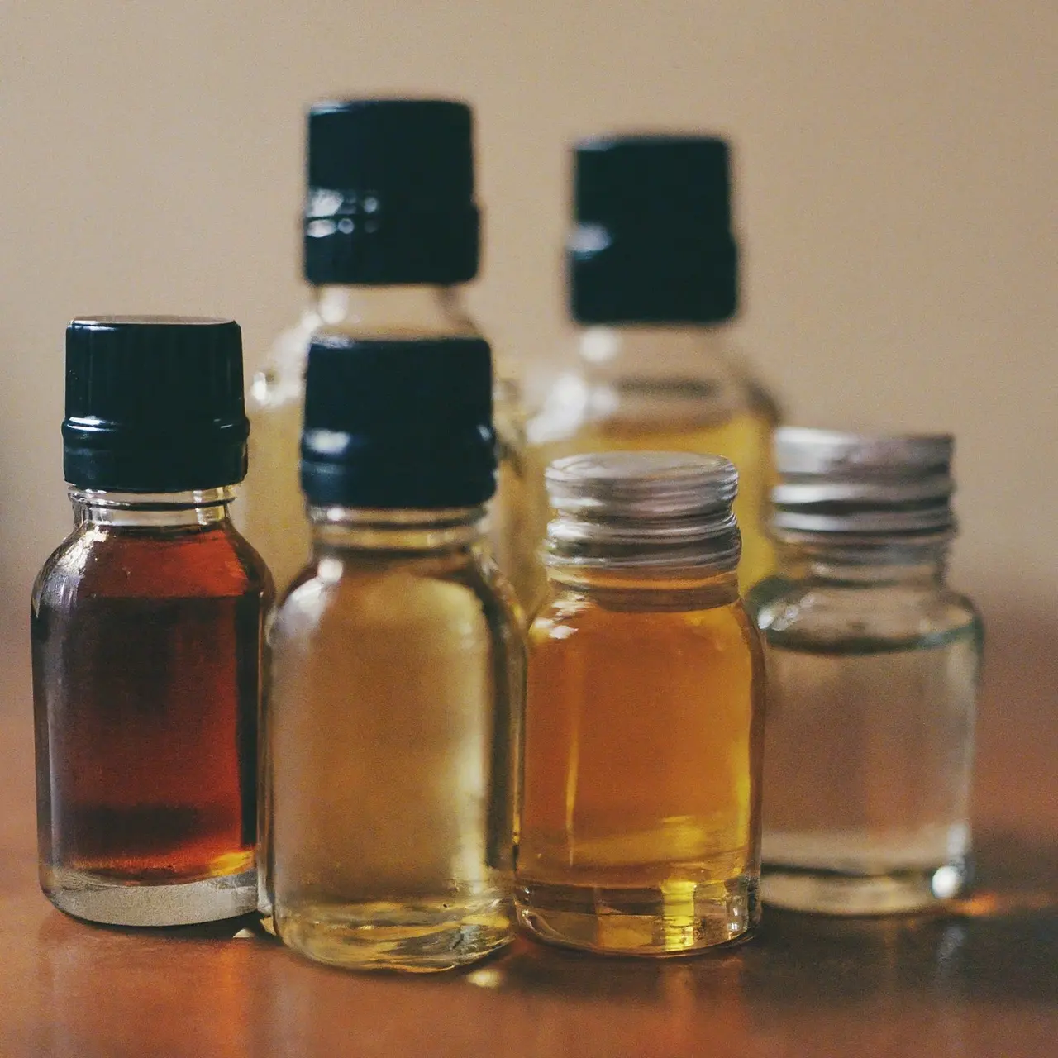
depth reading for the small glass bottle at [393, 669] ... 27 centimeters.
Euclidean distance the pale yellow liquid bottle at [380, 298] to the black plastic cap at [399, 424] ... 4 centimeters.
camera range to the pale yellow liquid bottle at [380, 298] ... 30 centimeters.
